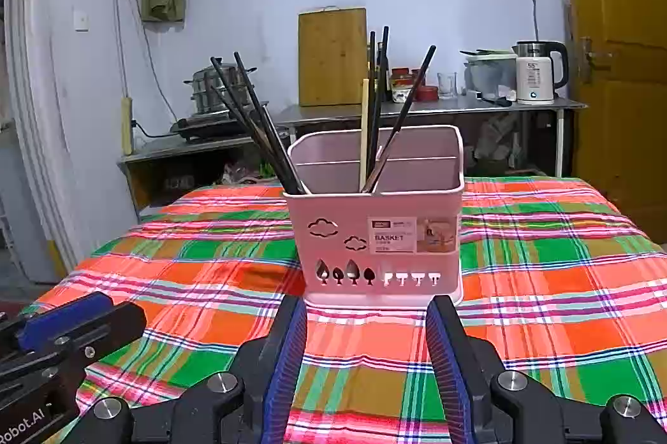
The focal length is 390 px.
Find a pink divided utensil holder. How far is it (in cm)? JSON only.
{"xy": [382, 248], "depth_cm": 32.3}
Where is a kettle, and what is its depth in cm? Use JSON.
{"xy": [534, 64], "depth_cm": 125.1}
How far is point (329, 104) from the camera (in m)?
1.716
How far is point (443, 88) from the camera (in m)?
1.669
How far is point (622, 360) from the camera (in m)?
0.224
